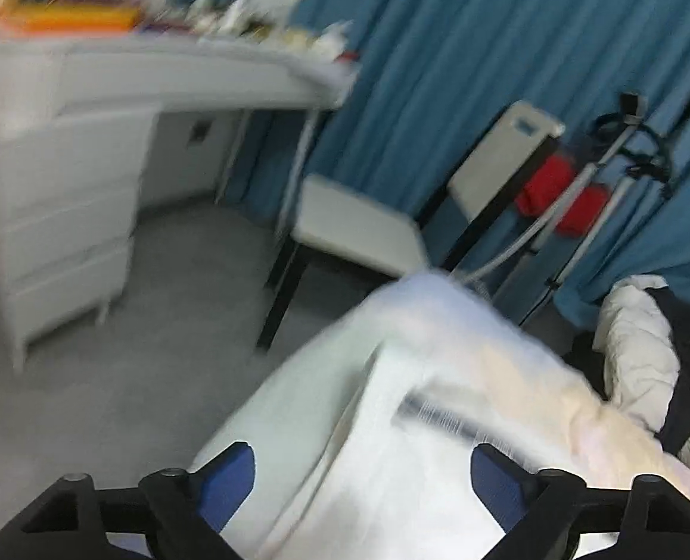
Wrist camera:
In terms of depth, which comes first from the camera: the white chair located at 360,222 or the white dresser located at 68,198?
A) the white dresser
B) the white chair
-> A
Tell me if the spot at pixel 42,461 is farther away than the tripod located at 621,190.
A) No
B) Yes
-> A
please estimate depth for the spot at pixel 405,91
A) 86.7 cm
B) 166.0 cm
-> B
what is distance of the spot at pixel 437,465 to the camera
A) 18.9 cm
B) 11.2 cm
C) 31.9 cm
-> C
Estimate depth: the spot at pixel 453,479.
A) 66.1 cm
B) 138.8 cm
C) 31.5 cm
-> C
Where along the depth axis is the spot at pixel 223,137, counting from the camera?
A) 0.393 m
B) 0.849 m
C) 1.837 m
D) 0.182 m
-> C
